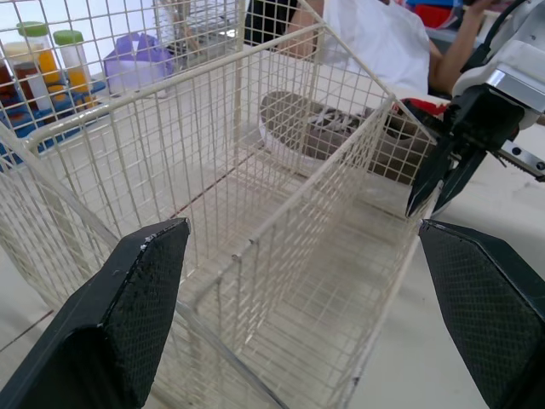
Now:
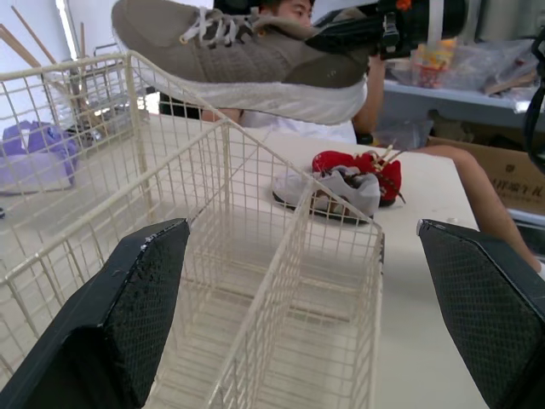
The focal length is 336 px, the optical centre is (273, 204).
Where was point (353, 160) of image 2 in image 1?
[436, 108]
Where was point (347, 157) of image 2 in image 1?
[429, 105]
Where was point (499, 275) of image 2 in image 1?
on the gripper
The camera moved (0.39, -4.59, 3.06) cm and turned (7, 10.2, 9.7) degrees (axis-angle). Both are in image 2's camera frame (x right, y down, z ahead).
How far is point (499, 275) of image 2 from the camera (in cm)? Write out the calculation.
Match in image 1: it moves with the camera, so can't triangulate
Depth ≈ 6.5 cm
